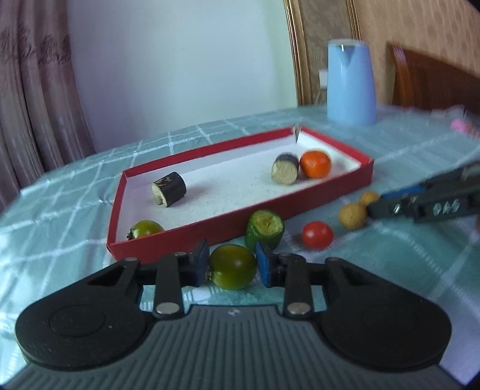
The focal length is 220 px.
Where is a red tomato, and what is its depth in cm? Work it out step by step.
Pixel: (317, 234)
Opposite edges: (318, 220), (318, 250)
Apparent span = 250 - 220 = 30 px
True span ≈ 2.5 cm
Distance = focal length × true span / apparent span = 220 × 2.5 / 30 = 18.3 cm
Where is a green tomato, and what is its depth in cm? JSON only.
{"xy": [146, 228], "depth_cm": 19.0}
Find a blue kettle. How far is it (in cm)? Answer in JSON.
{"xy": [351, 84], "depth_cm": 47.6}
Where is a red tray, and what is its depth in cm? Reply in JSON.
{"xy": [240, 231], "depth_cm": 20.6}
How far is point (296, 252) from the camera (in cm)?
18.4
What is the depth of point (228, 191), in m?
0.29
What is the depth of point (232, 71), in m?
1.05
